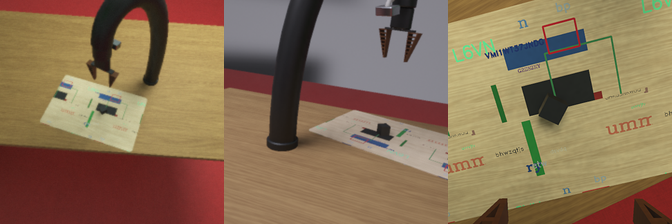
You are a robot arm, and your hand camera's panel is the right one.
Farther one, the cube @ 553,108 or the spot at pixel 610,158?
the spot at pixel 610,158

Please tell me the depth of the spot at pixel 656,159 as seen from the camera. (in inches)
about 17 inches

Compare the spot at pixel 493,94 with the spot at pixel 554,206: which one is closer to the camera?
the spot at pixel 493,94

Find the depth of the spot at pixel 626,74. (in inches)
about 15 inches

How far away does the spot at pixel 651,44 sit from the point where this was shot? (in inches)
about 15 inches

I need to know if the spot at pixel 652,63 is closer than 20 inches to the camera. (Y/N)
Y

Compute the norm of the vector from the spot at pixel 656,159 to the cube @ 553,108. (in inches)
about 8 inches

